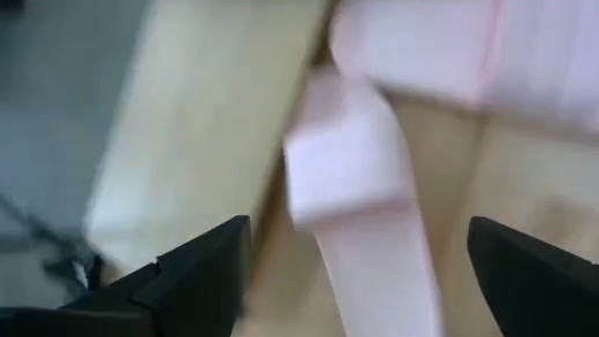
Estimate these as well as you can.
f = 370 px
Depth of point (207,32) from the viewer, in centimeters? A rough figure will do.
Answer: 36
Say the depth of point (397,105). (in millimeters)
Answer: 313
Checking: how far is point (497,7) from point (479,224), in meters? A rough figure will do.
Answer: 0.21
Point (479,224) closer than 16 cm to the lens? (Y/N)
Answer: Y.
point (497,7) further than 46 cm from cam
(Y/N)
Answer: N.
